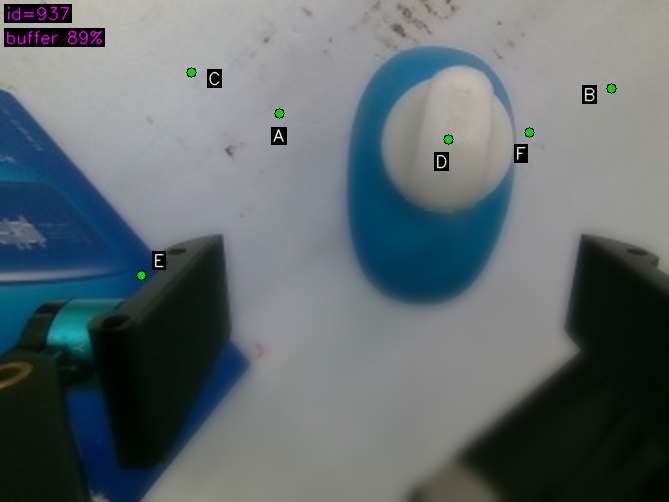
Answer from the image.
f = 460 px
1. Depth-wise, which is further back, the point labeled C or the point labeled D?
The point labeled C.
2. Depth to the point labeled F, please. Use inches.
11.4 inches.
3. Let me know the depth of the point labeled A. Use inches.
11.9 inches.
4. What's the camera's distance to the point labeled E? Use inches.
11.0 inches.
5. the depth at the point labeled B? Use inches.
11.1 inches.
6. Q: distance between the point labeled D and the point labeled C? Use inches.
10.0 inches.
